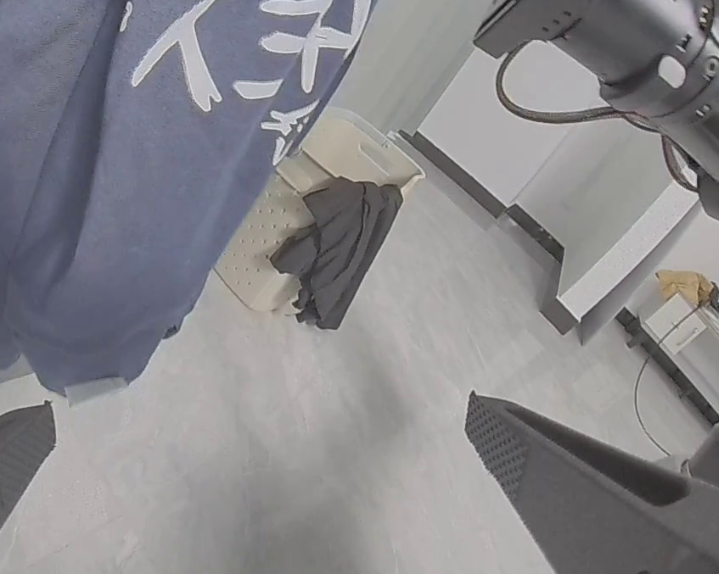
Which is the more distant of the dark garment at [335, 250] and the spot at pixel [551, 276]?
The spot at pixel [551, 276].
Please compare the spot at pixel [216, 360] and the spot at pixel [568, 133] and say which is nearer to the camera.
The spot at pixel [216, 360].
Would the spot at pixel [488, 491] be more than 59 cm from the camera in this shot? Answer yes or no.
Yes.
